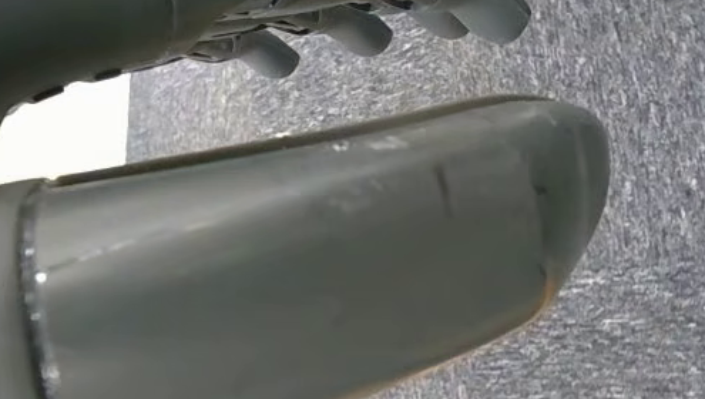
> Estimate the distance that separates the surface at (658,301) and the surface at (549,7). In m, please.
My estimate is 0.263m.
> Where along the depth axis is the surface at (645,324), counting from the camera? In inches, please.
The depth is 18.6in.
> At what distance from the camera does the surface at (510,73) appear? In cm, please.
The surface at (510,73) sits about 55.6cm away.
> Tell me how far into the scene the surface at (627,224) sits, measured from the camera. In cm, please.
Roughly 48.3cm.
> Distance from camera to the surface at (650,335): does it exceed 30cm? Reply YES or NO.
YES
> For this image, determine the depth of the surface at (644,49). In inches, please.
It's roughly 18.8in from the lens.
